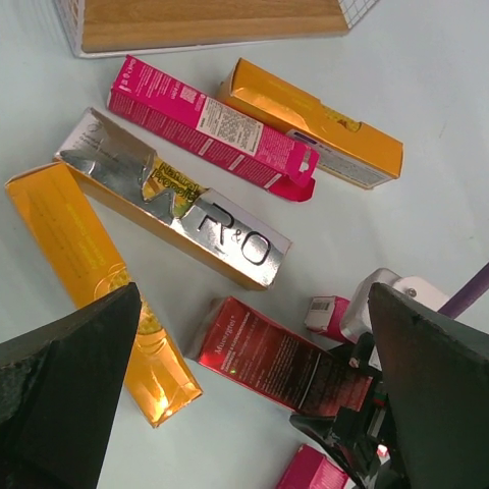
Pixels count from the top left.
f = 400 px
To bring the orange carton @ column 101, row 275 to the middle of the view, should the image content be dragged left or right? right
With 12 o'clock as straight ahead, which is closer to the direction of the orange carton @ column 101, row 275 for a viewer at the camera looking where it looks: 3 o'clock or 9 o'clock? 9 o'clock
